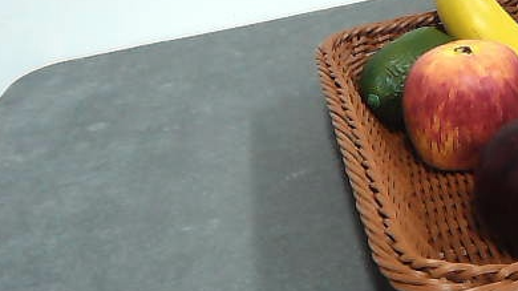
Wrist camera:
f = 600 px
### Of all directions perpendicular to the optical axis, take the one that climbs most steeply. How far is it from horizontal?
about 63°

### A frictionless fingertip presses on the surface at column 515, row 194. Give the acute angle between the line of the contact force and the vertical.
about 62°

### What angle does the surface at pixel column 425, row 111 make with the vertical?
about 7°

